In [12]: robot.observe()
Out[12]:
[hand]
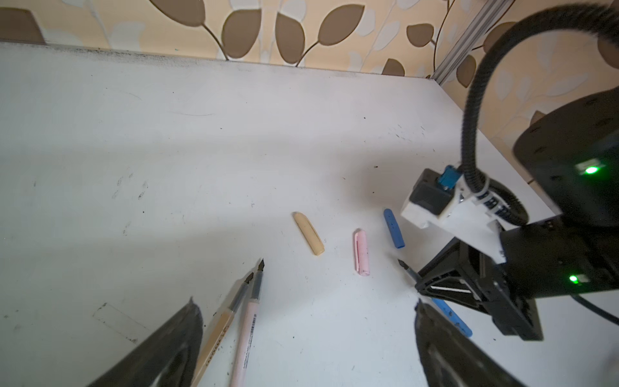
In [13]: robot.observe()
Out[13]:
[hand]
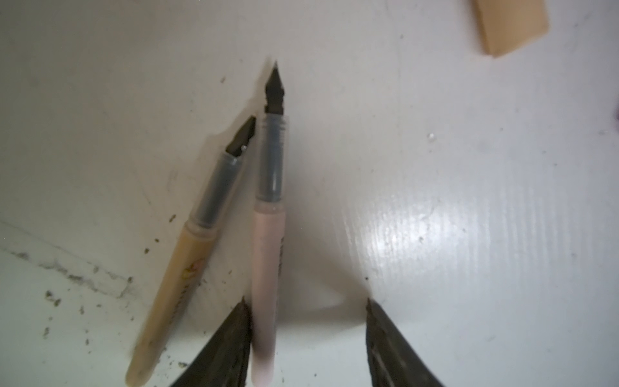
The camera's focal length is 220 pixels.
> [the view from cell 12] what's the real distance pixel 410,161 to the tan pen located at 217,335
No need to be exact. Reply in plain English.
I'd say 0.42 meters.
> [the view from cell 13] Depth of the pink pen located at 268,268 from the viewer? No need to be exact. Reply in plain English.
Estimated at 0.08 meters.
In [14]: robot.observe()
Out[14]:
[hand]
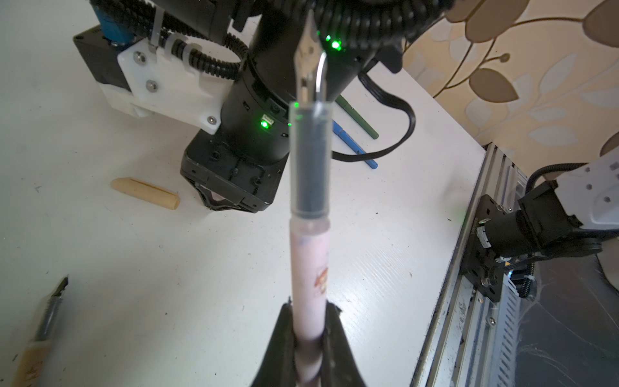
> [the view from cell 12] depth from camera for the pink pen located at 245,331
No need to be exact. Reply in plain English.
Roughly 0.21 meters from the viewpoint.
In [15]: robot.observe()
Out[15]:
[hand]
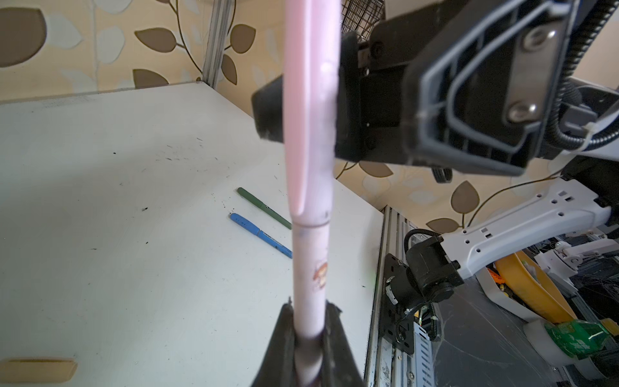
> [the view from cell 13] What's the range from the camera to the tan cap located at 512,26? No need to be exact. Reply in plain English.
About 0.06 meters from the camera.
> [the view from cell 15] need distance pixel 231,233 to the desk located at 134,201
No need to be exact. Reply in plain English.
The distance is about 0.15 meters.
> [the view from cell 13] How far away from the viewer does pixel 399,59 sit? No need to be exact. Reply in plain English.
Pixel 399,59 sits about 0.07 meters away.
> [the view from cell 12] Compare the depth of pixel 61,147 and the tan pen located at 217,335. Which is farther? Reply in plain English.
Pixel 61,147 is further.
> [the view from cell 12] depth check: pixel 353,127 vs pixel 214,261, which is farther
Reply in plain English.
Pixel 353,127 is deeper.
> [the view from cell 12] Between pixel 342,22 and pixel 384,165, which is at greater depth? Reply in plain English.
Pixel 342,22 is deeper.
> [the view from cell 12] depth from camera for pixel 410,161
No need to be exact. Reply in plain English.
The depth is 0.44 meters.
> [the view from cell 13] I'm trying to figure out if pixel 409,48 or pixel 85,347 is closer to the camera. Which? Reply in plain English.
It's pixel 409,48.
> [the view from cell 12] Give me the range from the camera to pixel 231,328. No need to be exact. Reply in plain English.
Its depth is about 0.21 meters.
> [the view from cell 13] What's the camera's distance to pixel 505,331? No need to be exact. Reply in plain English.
I'd estimate 0.10 meters.
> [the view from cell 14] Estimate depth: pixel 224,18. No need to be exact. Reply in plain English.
Pixel 224,18 sits about 0.09 meters away.
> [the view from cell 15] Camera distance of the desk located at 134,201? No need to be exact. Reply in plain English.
0.34 meters or so.
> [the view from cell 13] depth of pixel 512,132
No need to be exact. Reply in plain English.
Approximately 0.08 meters.
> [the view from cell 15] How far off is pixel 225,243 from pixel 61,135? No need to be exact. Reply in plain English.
About 0.32 meters, straight-line.
